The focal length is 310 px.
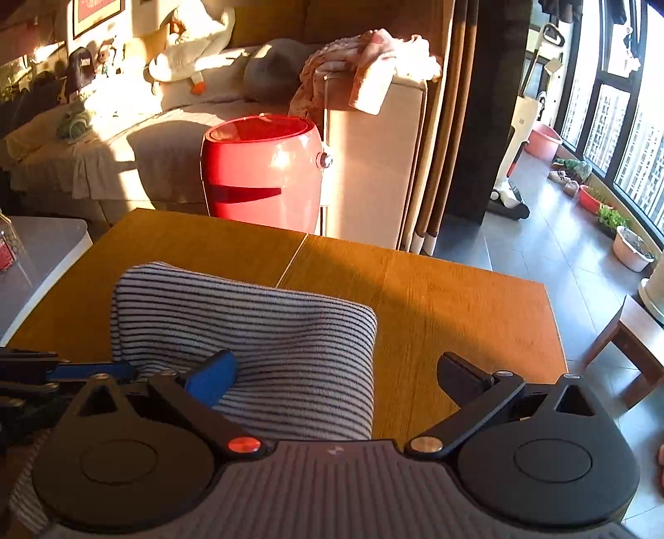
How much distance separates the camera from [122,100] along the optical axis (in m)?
1.305

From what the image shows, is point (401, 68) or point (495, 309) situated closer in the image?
point (495, 309)

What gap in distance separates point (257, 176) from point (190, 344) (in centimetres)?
42.8

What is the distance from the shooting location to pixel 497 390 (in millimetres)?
76

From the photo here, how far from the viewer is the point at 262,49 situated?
3.344 feet

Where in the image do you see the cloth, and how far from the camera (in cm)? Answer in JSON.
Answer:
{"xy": [248, 327], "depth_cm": 15.5}

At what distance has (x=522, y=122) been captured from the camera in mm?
1198

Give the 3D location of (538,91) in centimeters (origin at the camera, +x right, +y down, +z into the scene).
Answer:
(238.1, -220.3, 251.5)

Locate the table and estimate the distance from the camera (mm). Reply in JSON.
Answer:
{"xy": [457, 299], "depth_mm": 270}

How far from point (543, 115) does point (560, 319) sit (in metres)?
3.178

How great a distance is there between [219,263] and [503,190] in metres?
1.638

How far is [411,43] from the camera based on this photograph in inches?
23.82

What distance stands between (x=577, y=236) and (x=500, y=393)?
203.0 cm

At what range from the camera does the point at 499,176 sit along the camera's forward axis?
143.1cm

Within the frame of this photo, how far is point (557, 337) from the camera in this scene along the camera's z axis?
0.779 ft

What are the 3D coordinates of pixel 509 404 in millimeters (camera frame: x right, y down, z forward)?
(48, 34, 70)

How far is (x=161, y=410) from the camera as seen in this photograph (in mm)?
73

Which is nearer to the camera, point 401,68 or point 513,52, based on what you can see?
point 401,68

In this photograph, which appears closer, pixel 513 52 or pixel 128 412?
pixel 128 412
